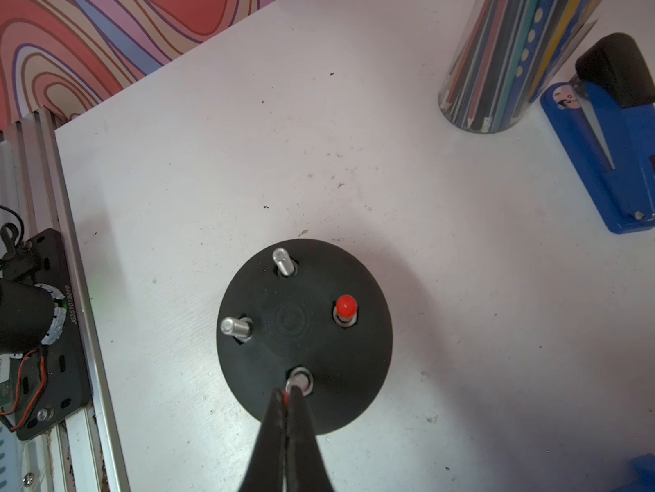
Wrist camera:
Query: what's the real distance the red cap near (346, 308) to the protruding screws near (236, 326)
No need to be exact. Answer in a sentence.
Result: The real-world distance between the red cap near (346, 308) and the protruding screws near (236, 326) is approximately 5 cm.
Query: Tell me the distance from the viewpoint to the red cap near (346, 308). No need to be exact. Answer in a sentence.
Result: The distance between the lens and the red cap near (346, 308) is 13 cm.
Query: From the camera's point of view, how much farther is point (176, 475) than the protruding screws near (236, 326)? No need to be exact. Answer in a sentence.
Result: The distance from the camera to point (176, 475) minus the distance to the protruding screws near (236, 326) comes out to 9 cm.
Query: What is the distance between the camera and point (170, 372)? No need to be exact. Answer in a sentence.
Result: From where the picture was taken, point (170, 372) is about 24 cm away.
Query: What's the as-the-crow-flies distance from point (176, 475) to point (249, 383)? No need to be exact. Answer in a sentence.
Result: The segment joining point (176, 475) and point (249, 383) has a length of 15 cm.
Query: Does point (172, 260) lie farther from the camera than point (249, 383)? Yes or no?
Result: yes
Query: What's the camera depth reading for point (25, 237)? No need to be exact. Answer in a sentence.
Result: In this image, the depth of point (25, 237) is roughly 29 cm.
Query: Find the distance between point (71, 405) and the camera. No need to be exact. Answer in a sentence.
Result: In this image, the depth of point (71, 405) is roughly 22 cm.
